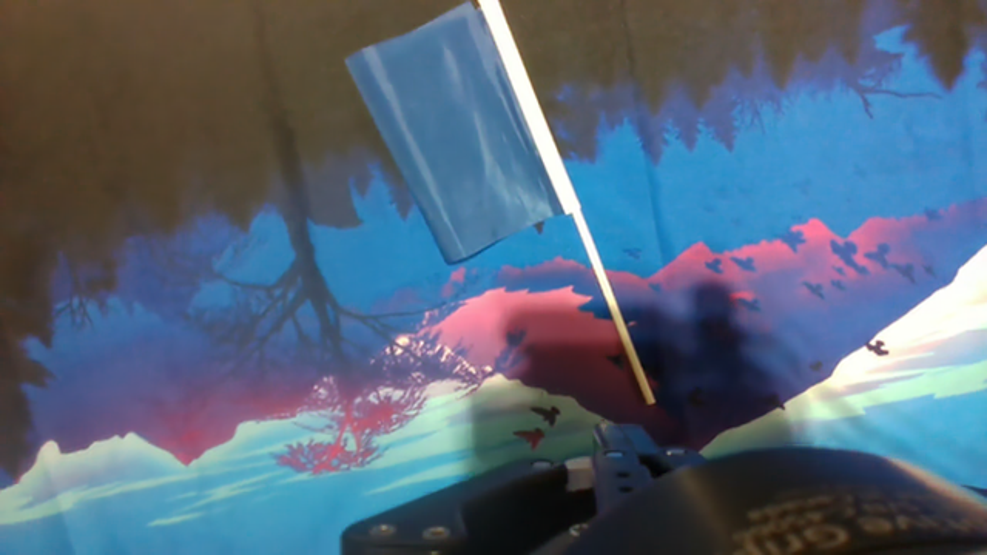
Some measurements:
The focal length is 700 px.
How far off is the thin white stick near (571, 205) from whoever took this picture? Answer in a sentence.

From the lens, the thin white stick near (571, 205) is about 458 mm away.

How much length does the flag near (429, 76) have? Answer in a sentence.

The length of the flag near (429, 76) is about 143 mm.

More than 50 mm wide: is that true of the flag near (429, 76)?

yes

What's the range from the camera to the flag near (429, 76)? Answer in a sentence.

Measured from the camera, the flag near (429, 76) is 447 mm away.

